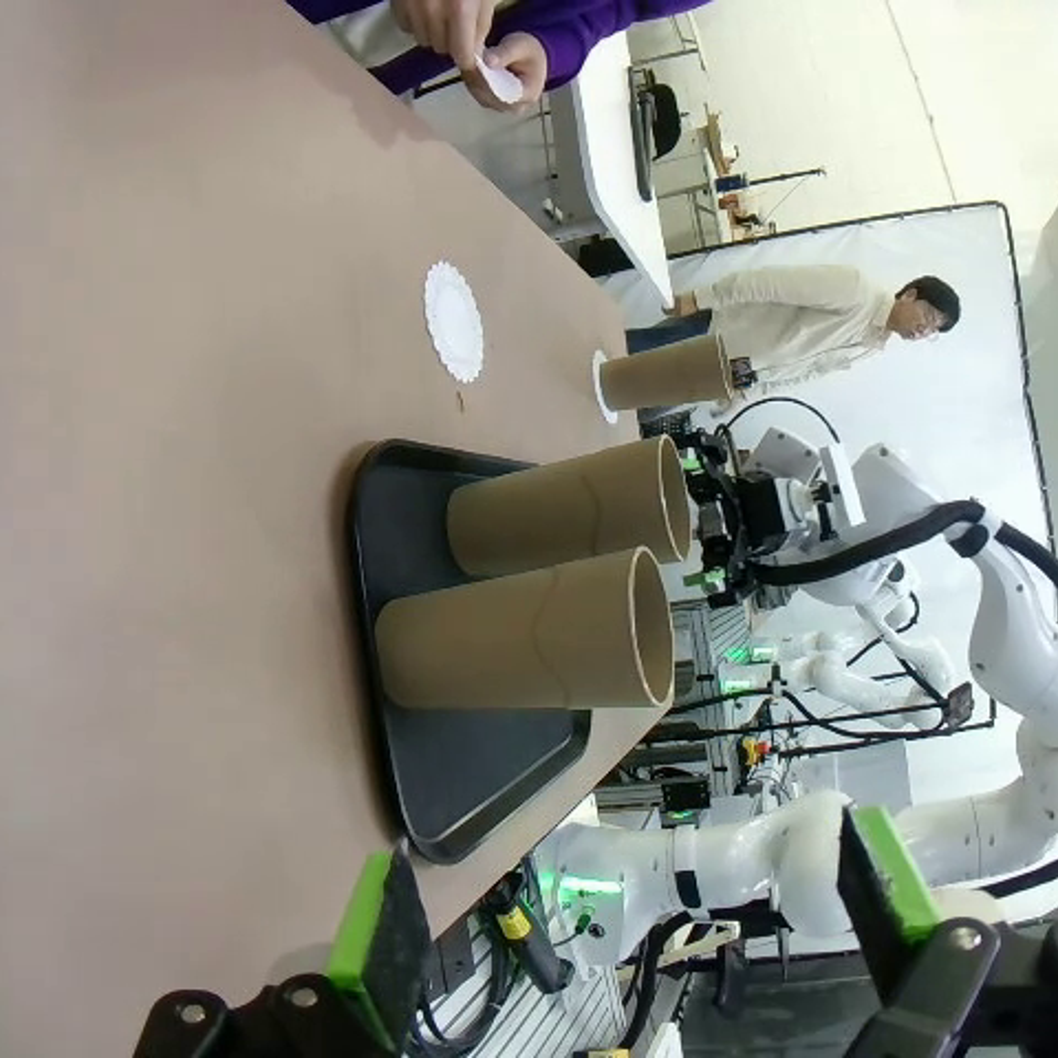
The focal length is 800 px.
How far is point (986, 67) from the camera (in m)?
3.304
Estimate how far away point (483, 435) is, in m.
0.643
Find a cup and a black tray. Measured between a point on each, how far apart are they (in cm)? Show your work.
Cup: at (576, 633), depth ≈ 38.3 cm
Black tray: at (459, 770), depth ≈ 50.8 cm
Difference in the image plane ≈ 13.8 cm
Depth difference = 50.8 - 38.3 = 12.5 cm
Distance = √(difference in the image plane² + depth difference²) = √(13.8² + 12.5²) = 18.6 cm
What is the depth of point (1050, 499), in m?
3.694
